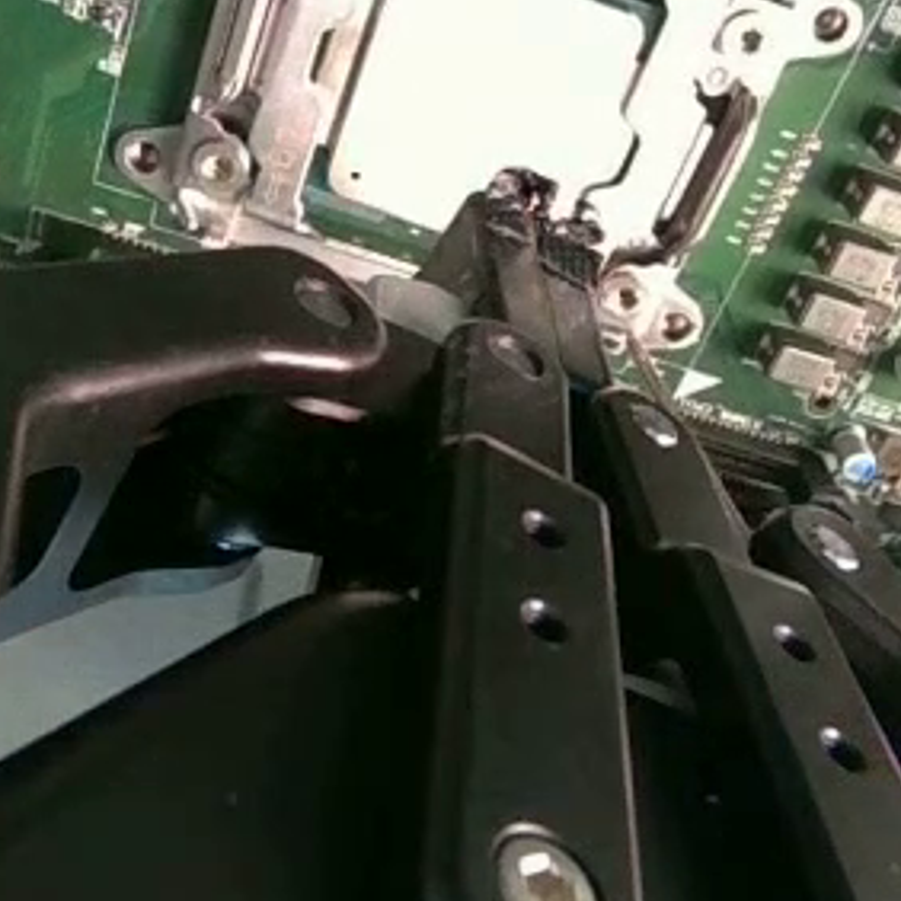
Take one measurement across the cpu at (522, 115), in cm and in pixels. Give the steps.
Physical size ≈ 4.4 cm
Edges: (360, 59), (629, 152)
Size in the image = √((629 - 360)² + (152 - 59)²) = 285 px
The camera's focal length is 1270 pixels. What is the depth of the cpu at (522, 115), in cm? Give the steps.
Depth = focal length · physical size / size in the image = 1270 · 4.4 / 285 = 19.6 cm
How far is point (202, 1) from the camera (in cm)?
19.3
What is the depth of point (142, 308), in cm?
9.9
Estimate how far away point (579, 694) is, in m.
0.079
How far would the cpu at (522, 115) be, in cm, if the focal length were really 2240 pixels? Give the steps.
Depth = focal length · physical size / size in the image = 2240 · 4.4 / 285 = 34.6 cm
